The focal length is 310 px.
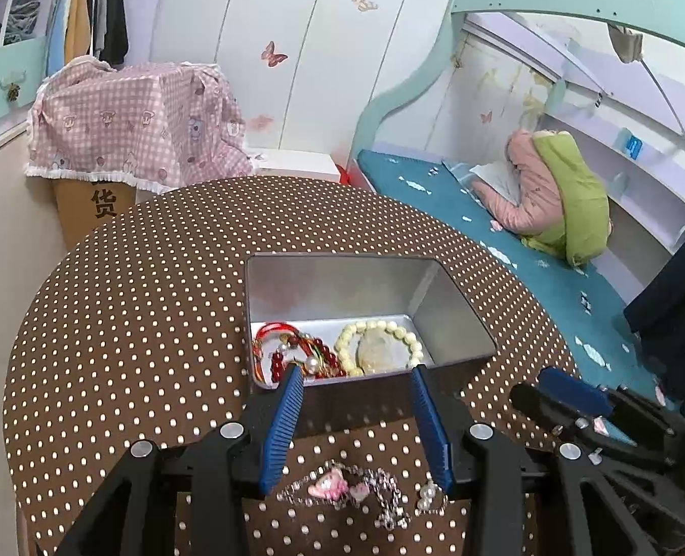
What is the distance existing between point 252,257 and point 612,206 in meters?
1.77

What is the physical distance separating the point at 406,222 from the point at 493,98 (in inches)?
63.57

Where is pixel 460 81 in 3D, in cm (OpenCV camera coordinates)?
(62.5, -108.5, 136.3)

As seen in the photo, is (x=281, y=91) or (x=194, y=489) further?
(x=281, y=91)

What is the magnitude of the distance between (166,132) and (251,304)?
0.73m

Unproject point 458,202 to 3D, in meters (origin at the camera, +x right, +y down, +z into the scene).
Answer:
(0.530, -0.352, 1.330)

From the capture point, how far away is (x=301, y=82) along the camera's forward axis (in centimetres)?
128.0

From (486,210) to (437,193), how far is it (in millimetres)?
267

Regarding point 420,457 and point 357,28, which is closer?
point 420,457

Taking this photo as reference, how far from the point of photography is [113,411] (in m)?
0.15

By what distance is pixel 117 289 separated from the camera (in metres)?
0.22

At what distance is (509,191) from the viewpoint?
1.26 m

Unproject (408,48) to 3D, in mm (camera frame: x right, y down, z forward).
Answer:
(315, -1159, 1224)

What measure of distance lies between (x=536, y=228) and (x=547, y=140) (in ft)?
1.41

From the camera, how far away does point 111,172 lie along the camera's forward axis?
69.9cm

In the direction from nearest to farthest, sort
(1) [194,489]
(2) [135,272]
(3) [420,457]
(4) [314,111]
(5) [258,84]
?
(1) [194,489]
(3) [420,457]
(2) [135,272]
(5) [258,84]
(4) [314,111]

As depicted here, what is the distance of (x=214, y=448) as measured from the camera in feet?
0.21

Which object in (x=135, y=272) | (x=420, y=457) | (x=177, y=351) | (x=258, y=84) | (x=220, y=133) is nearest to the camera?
(x=420, y=457)

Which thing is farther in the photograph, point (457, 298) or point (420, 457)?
point (457, 298)

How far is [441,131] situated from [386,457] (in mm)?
1763

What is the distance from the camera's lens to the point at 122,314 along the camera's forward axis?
0.20 metres

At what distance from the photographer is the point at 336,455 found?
0.17m

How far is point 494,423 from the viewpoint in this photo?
0.661 ft
